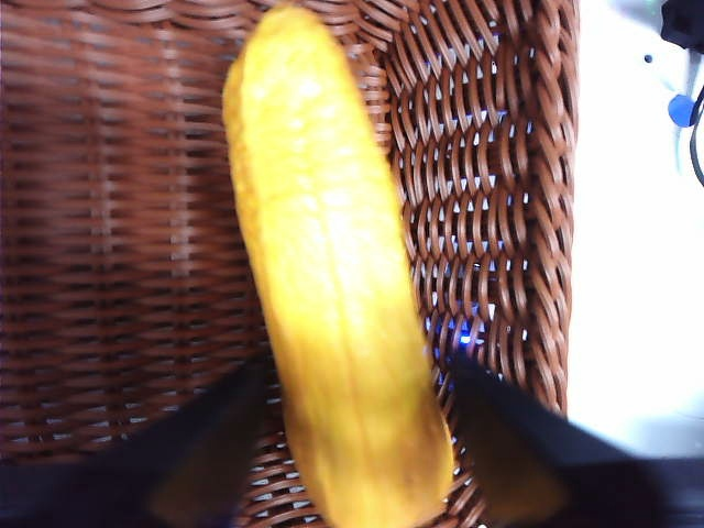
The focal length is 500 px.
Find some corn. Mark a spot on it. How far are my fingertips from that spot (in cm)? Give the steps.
Where the fingertips would meet: at (360, 365), depth ≈ 13.3 cm
Corn: at (331, 276), depth ≈ 11.4 cm
Forward = object depth - fingertip depth = 11.4 - 13.3 = -1.9 cm
Right of the fingertips ≈ -0.6 cm
Down from the fingertips ≈ -2.4 cm
Distance = sqrt(forward^2 + right^2 + down^2) = sqrt((-1.9)^2 + (-0.6)^2 + (-2.4)^2) = 3.1 cm
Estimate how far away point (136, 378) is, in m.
0.177
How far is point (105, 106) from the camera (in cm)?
16.9
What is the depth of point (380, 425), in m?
0.116
